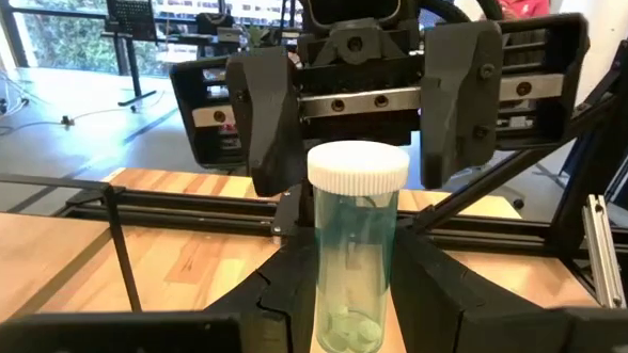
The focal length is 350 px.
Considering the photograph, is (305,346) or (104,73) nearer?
(305,346)

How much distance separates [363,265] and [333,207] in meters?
0.02

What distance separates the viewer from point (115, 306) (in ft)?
1.24

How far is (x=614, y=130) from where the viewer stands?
0.42 meters

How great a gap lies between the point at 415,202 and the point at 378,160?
573 mm

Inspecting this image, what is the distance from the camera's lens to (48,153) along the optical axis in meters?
2.57

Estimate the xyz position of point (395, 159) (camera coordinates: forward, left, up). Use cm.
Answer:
(8.6, -2.0, 0.4)

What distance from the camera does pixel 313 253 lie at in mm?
86

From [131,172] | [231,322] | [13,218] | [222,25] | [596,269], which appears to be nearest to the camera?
[231,322]

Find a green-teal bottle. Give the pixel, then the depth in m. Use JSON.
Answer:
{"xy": [354, 265], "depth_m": 0.091}

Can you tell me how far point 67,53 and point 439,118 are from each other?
5149 millimetres

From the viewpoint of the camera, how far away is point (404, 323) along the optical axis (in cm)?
8.5

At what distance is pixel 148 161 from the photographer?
253.7 centimetres

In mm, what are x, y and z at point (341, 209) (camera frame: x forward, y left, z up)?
(86, -7, -8)

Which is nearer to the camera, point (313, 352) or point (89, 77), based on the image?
point (313, 352)

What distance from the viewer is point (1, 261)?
221mm

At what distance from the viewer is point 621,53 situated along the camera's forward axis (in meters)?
0.40

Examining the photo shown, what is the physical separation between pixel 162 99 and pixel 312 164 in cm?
432.9
